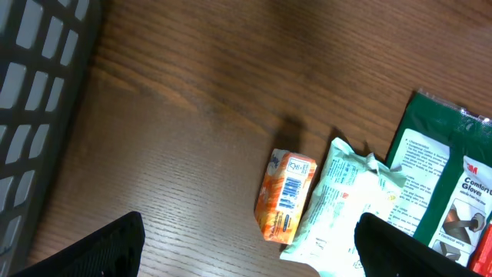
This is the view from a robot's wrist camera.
**Question:** If an object at the centre and the pale green pouch were listed from right to left, would the pale green pouch be listed before or after the centre object?
**Answer:** Before

**Question:** To drag the pale green pouch away from the centre of the photo, which way should it be pulled, right or left?
**Answer:** Right

